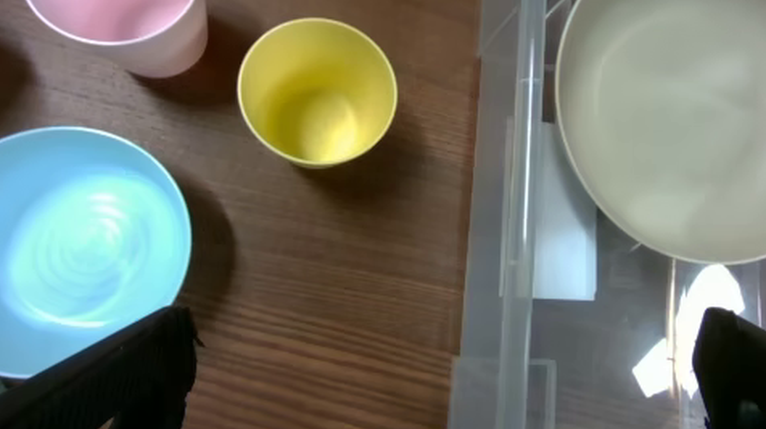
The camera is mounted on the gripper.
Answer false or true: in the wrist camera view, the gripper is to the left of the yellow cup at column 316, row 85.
false
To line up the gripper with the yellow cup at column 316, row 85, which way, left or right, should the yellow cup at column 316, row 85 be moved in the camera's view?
right
